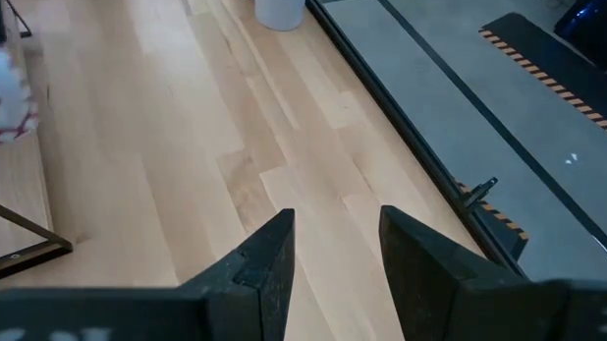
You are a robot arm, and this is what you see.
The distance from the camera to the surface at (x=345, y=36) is 0.605 m.
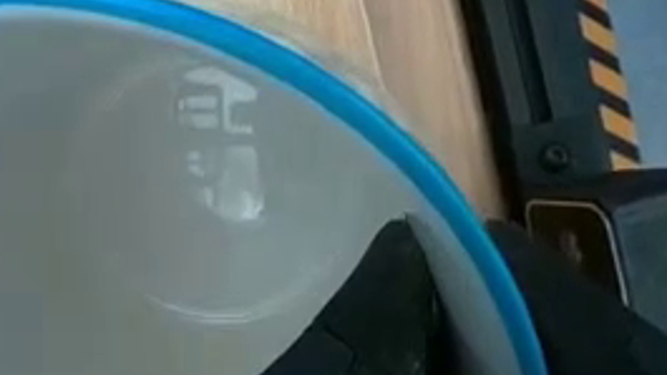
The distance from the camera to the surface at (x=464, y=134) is 0.238 m.
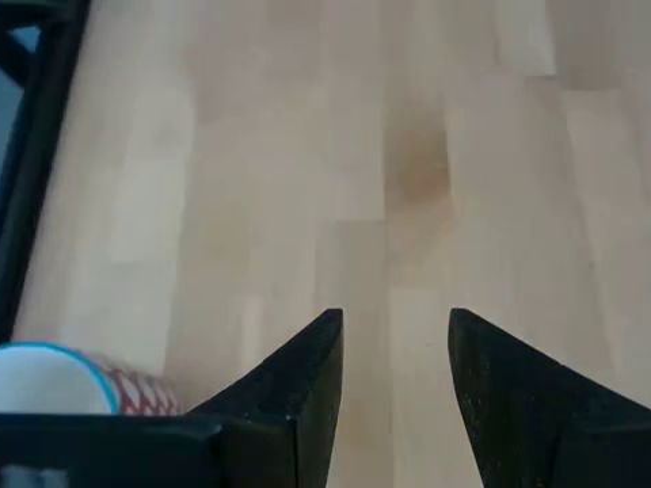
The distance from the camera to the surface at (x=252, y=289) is 0.295 m.
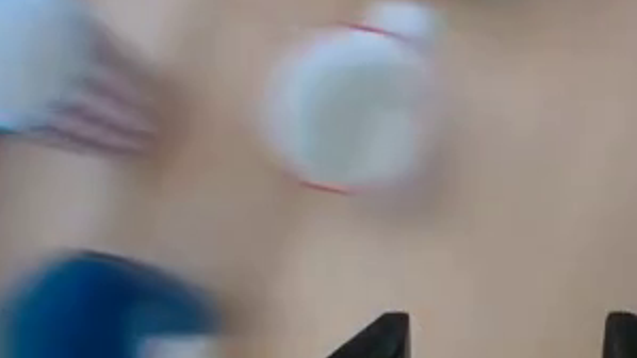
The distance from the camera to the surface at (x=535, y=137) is 0.415 m.
